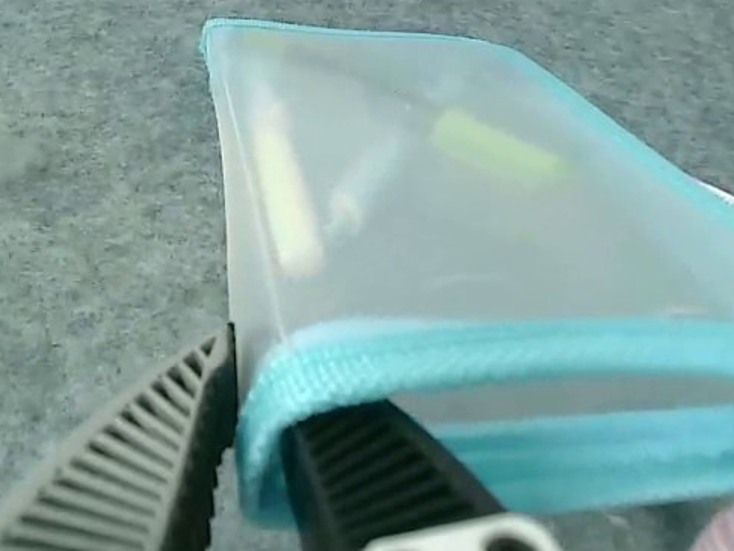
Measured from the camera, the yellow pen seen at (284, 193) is 8.1 inches away.
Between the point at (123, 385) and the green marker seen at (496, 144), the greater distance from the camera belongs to the green marker seen at (496, 144).
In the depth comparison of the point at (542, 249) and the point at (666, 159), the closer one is the point at (542, 249).
